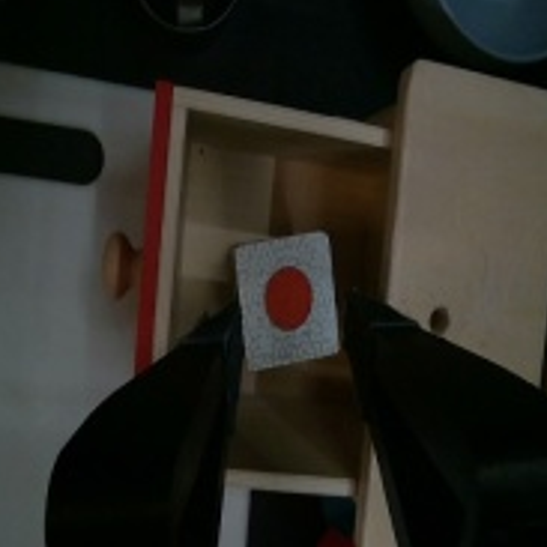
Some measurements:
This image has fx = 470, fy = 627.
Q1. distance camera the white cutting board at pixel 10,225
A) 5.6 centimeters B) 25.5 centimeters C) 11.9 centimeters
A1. B)

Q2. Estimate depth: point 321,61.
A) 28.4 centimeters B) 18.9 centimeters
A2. A)

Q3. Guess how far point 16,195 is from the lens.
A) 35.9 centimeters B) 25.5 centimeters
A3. B)

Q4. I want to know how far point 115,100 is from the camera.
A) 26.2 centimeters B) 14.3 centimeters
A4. A)

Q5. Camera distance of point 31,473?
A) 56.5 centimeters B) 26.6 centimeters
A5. B)

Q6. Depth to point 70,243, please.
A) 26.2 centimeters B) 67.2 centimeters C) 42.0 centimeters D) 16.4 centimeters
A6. A)

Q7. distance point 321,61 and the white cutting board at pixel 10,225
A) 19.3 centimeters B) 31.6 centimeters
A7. A)

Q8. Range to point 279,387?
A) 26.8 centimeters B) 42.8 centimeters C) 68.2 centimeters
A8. A)

